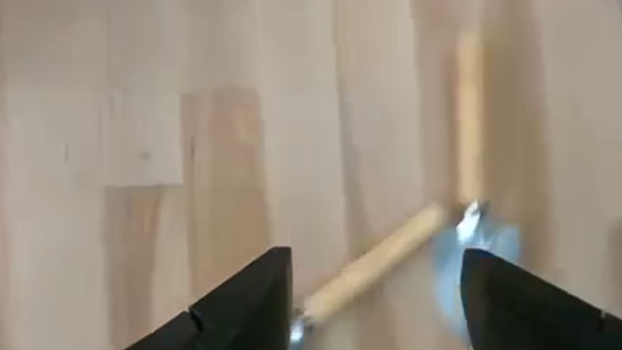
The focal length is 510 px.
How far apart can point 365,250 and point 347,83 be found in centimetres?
9.4

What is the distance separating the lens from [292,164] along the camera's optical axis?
281 mm

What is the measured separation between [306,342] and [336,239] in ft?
0.19

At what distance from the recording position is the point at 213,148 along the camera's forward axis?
0.28 m

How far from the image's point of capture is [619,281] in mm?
300

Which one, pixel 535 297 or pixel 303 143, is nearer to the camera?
pixel 535 297

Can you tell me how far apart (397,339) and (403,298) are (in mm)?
23

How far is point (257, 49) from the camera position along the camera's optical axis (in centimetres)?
28.1

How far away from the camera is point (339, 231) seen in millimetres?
283

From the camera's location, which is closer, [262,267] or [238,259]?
[262,267]

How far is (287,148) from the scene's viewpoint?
0.28 m

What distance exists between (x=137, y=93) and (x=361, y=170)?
12.7 cm

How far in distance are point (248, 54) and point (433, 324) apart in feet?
0.60

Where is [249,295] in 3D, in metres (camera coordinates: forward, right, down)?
(0.081, -0.010, 0.019)

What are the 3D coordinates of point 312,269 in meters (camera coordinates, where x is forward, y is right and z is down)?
(0.281, 0.001, 0.052)

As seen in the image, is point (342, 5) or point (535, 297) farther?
point (342, 5)

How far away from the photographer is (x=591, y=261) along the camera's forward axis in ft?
0.98

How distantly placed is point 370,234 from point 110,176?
14.3 cm

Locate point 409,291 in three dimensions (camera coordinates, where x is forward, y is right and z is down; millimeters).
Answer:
(286, 56, 66)

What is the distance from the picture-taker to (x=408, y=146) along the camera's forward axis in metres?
0.29

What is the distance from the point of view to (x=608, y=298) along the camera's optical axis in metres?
0.30
